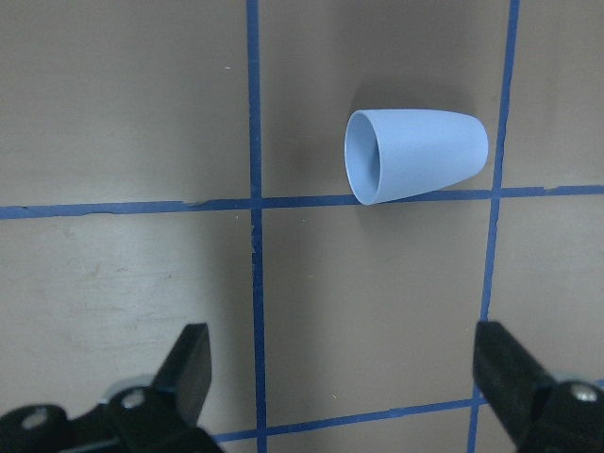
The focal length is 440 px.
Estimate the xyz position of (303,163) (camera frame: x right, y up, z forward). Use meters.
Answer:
(-0.006, 0.055, 0.397)

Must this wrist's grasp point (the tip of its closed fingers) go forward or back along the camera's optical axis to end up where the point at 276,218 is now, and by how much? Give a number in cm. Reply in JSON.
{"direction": "forward", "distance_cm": 24.4}

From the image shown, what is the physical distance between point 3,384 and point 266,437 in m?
0.248

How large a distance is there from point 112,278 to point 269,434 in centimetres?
22.4

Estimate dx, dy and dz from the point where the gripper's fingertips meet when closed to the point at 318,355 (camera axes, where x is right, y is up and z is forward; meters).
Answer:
(-0.003, -0.092, 0.284)

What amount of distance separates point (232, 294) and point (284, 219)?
86 millimetres

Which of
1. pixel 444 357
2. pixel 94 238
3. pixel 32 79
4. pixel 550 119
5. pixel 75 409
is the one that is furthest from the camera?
pixel 444 357

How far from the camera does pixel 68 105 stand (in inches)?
13.72

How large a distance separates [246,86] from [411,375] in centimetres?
33.6

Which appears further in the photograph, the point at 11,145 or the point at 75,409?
the point at 75,409

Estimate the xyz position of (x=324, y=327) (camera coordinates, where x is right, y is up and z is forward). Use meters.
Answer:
(0.014, -0.101, 0.437)

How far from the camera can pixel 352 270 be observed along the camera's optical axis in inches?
16.92

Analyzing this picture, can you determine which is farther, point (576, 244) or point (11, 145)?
point (576, 244)

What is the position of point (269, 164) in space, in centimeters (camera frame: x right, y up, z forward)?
(-3.6, 5.3, 39.0)

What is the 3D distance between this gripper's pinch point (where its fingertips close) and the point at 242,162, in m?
0.254

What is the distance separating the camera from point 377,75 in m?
0.392

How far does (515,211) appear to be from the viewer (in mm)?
451

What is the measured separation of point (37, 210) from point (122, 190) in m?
0.069

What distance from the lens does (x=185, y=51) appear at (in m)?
0.356

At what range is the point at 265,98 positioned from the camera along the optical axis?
0.377 metres

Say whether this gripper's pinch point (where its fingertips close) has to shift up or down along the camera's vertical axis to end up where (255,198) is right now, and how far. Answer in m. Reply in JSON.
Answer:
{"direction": "up", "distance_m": 0.062}

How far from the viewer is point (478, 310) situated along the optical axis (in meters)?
0.469

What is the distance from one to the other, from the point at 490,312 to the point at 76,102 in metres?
0.441

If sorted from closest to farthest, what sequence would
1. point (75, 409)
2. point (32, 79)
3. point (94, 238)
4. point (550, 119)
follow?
point (32, 79)
point (94, 238)
point (75, 409)
point (550, 119)

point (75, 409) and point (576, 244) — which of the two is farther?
point (576, 244)

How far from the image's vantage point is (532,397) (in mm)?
107

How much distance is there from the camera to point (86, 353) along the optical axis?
1.299 feet
